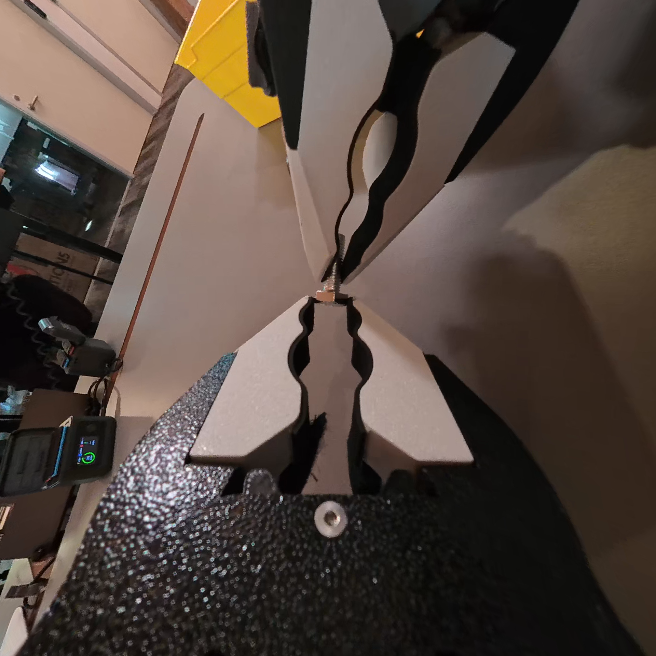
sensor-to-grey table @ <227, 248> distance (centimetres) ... 33
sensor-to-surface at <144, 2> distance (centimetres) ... 336
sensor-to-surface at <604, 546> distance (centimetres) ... 11
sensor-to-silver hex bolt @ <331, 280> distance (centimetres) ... 14
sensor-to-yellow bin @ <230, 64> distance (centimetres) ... 28
